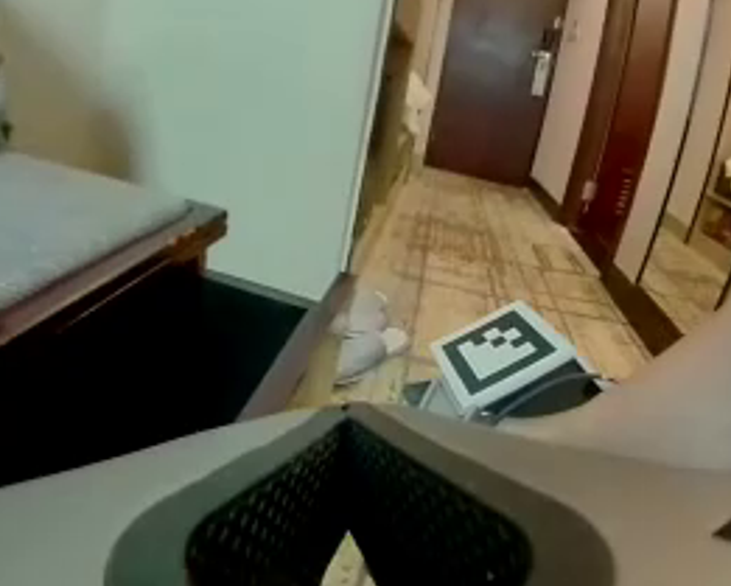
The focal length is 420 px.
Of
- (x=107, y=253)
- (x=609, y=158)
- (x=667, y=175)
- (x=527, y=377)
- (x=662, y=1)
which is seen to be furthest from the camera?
(x=609, y=158)

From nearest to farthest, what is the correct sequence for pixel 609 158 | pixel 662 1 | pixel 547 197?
pixel 662 1, pixel 609 158, pixel 547 197

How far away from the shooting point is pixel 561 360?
210 millimetres

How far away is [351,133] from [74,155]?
2.177 ft

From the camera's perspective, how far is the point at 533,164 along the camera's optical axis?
3.014 metres

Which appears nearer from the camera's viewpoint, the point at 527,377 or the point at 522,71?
the point at 527,377

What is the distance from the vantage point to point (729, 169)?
1972 mm

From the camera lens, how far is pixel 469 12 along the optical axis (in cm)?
257.0

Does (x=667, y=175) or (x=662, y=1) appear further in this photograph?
(x=662, y=1)

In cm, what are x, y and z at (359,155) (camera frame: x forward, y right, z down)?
(81.1, -1.0, -27.0)

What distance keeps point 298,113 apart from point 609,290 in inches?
54.07

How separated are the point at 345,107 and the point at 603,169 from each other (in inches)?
70.48

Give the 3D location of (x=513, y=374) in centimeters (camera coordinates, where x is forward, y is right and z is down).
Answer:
(21.3, 7.4, 4.2)

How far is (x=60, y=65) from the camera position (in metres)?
0.691

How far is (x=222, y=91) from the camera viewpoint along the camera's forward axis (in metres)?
0.789

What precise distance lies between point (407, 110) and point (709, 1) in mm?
1334

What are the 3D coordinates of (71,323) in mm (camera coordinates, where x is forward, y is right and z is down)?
(236, -181, 27)

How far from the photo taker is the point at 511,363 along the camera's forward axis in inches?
8.73

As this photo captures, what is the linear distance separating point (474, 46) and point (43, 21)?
282.7 centimetres

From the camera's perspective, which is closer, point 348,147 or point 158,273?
point 158,273

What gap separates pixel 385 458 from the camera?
0.102 m

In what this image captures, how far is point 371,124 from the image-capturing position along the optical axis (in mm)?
788

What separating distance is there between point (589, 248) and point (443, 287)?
991mm
